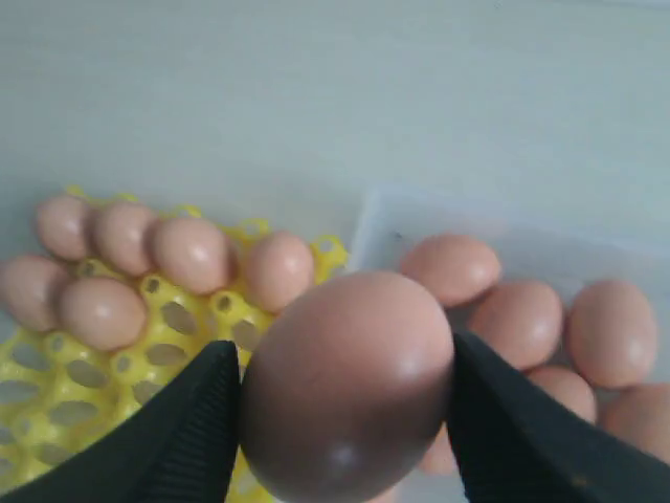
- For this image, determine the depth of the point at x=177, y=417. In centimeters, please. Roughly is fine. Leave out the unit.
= 8
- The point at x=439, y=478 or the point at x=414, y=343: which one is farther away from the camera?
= point at x=439, y=478
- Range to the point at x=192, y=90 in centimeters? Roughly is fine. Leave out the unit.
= 42
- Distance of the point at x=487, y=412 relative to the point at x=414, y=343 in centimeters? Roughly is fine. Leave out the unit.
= 2
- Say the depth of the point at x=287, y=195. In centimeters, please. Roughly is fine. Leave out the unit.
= 37
